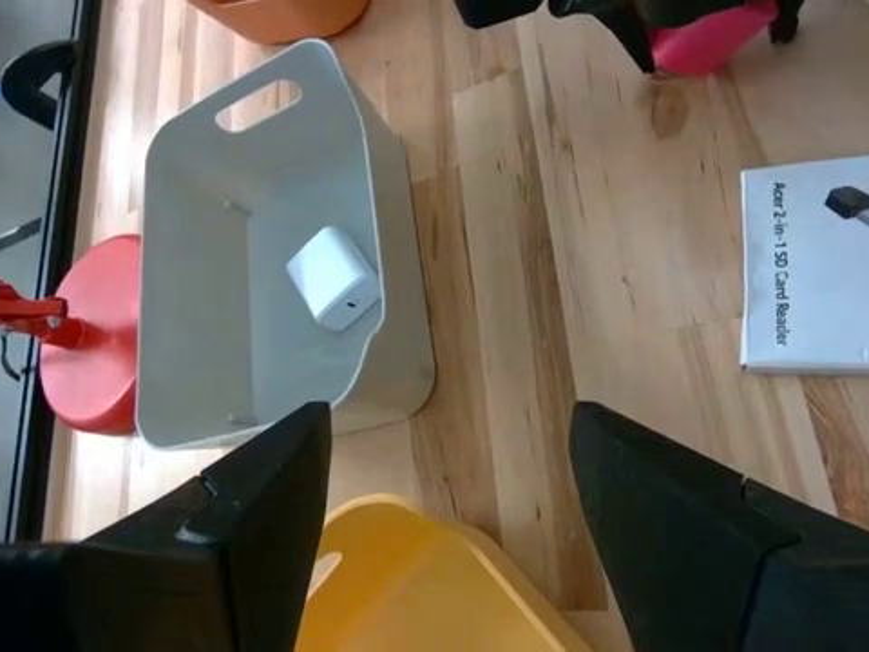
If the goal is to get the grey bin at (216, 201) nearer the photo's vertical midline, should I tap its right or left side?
Left

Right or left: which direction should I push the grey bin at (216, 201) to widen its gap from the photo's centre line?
Left

